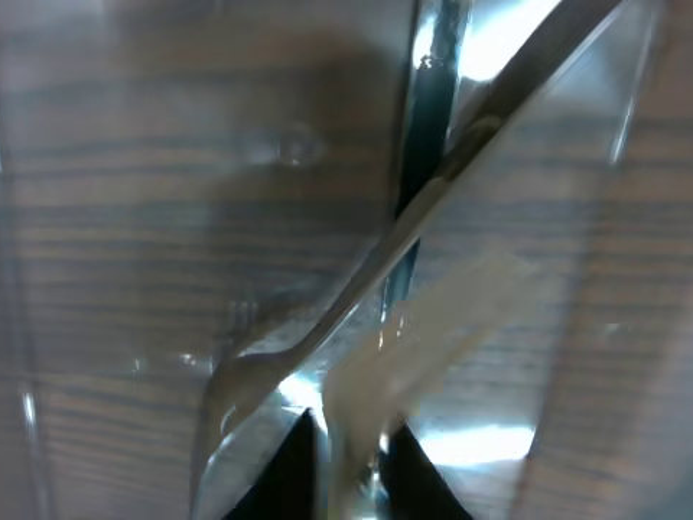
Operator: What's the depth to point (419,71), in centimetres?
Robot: 11.3 cm
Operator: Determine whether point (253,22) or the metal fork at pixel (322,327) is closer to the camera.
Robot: Point (253,22)
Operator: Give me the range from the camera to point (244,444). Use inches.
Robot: 6.0 in
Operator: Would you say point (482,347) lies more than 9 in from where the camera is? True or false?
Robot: False
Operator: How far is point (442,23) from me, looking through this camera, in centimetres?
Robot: 10.9 cm
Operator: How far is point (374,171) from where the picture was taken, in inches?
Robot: 4.8 in
